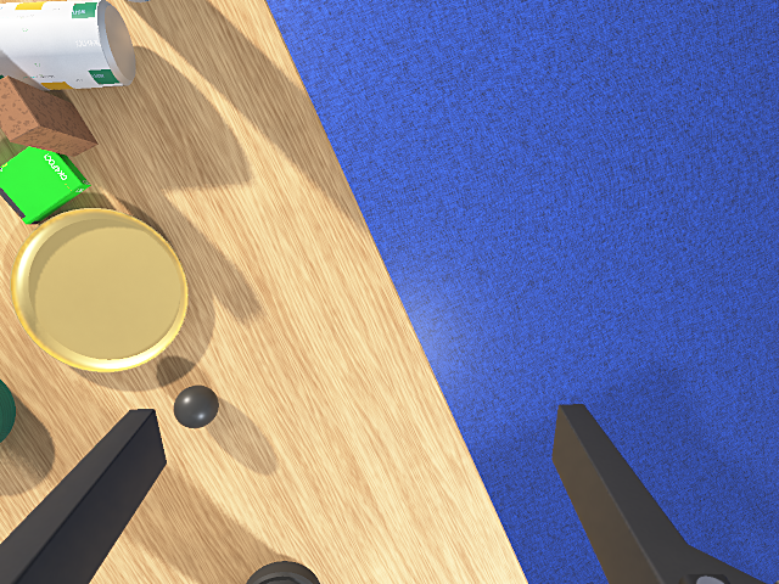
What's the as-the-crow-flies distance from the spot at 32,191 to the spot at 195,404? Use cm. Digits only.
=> 25
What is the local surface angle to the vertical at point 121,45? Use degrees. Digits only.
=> 0
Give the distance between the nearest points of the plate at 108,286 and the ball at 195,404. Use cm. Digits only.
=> 4
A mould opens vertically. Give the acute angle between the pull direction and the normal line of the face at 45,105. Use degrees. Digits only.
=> 90
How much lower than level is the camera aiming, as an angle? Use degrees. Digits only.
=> 79
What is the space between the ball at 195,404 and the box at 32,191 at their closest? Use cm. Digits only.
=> 21
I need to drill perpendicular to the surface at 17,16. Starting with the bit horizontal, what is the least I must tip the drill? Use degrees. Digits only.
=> 65
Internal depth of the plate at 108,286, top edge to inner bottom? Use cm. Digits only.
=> 1
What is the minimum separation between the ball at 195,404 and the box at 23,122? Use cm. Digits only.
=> 24
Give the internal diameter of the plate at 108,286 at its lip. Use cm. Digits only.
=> 16
